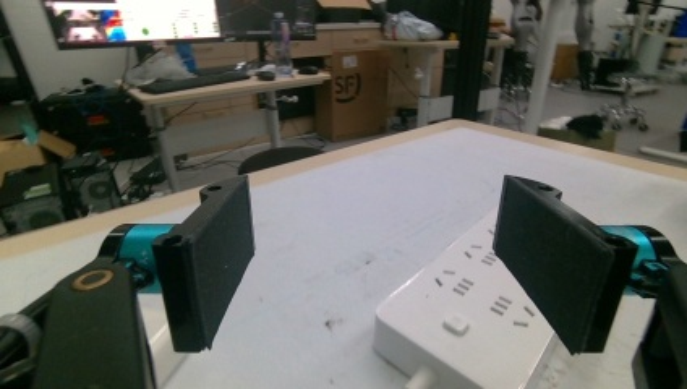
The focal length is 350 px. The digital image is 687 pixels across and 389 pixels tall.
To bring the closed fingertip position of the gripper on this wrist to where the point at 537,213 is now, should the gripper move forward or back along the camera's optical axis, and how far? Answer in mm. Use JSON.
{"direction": "back", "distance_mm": 25}

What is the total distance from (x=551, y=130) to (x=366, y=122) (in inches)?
52.63

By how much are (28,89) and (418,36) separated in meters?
2.533

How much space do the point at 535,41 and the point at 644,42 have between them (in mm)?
2400

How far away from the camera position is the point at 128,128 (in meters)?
2.432

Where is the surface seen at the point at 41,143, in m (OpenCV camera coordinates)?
(-1.628, -0.274, 1.877)

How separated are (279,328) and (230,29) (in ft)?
5.457

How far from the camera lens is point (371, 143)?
2.204ft

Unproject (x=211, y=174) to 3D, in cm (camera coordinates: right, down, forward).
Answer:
(-84.5, -12.8, 224.1)

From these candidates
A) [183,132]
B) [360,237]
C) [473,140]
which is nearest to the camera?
[360,237]

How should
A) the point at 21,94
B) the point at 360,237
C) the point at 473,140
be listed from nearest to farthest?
the point at 360,237, the point at 473,140, the point at 21,94

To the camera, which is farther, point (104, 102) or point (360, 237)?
point (104, 102)

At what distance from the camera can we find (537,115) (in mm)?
2301

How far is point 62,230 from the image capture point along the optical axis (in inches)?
14.32

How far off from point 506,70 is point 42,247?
128.85 inches

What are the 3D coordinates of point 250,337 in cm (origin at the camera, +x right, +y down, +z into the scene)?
(-6.3, 9.7, 23.6)

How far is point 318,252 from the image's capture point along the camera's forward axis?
0.323m

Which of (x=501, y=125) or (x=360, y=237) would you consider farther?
(x=501, y=125)

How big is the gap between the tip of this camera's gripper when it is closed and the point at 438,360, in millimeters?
115

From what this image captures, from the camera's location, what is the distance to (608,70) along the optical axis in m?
3.675

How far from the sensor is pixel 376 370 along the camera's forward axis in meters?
0.212

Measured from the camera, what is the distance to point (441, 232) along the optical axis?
348 millimetres

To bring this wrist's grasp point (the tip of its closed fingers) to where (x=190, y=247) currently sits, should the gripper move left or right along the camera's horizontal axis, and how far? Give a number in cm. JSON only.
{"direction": "left", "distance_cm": 4.0}

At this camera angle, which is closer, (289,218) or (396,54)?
(289,218)

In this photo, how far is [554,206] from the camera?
8.3cm

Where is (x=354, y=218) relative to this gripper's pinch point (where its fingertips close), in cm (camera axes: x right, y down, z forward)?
(0.1, 1.8, 26.3)

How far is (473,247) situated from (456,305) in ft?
0.232
